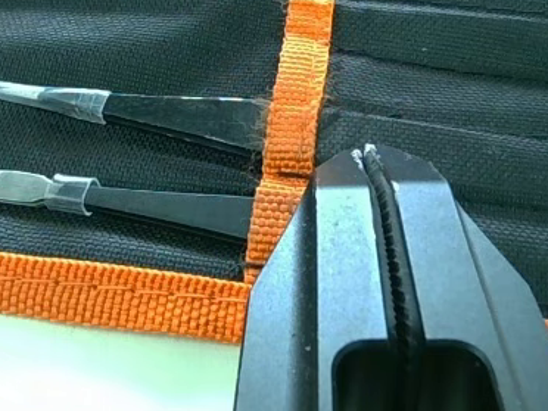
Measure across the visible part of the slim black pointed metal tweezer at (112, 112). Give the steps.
Physical size ≈ 4.9 cm
Edge pixels: (12, 102), (262, 128)
Size in the image = √((262 - 12)² + (128 - 102)²) = 251 px
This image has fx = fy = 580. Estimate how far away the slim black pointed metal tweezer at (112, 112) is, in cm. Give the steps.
Distance = focal length · physical size / size in the image = 580 · 4.9 / 251 = 11.3 cm
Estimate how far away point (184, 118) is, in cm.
10.8
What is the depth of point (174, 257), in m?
0.10
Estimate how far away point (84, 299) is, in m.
0.09
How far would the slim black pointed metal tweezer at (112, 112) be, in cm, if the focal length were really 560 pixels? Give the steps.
Distance = focal length · physical size / size in the image = 560 · 4.9 / 251 = 10.9 cm
